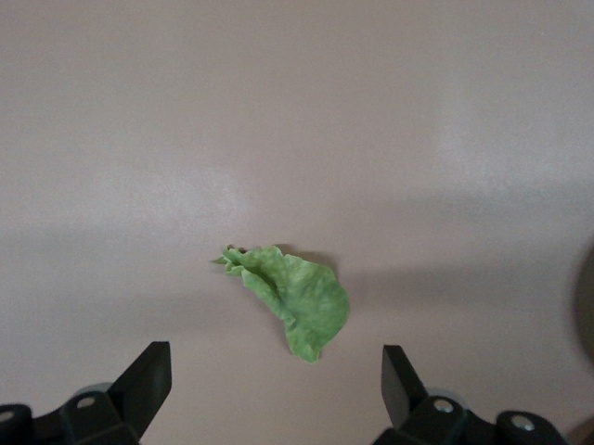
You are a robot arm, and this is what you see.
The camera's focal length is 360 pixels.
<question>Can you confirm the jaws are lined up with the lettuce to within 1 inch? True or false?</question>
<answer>true</answer>
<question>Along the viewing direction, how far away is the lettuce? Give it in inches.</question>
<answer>12.5 inches</answer>
